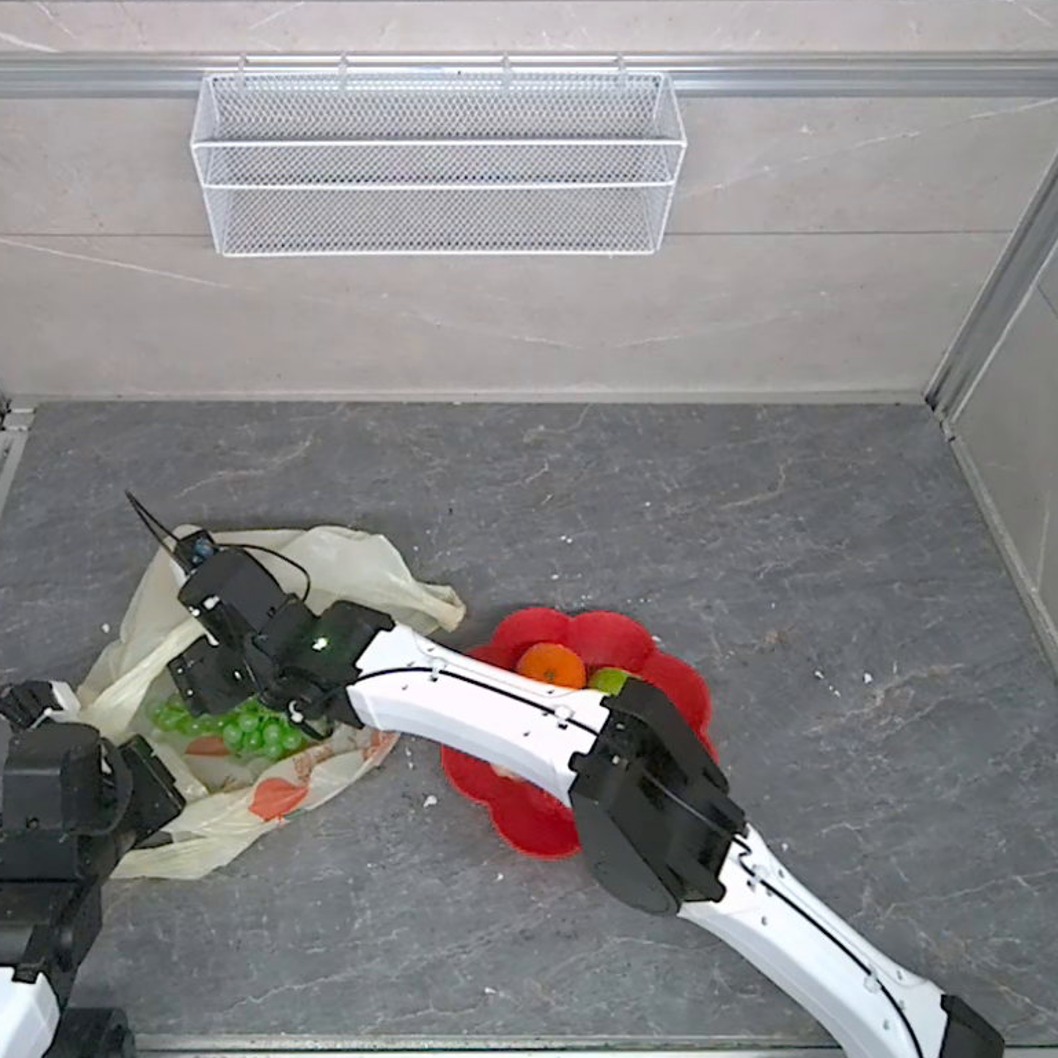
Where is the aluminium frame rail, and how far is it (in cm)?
(6, 424), 123.9 cm
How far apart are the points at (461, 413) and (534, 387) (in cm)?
10.4
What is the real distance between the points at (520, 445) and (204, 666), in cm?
50.1
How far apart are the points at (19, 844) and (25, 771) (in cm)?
4.7
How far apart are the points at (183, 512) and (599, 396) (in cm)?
52.8
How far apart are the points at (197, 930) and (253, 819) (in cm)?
11.5
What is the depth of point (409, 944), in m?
0.835
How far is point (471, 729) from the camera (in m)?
0.653
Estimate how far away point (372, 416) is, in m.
1.213
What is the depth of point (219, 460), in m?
1.172
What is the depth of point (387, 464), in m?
1.170
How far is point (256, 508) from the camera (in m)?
1.127
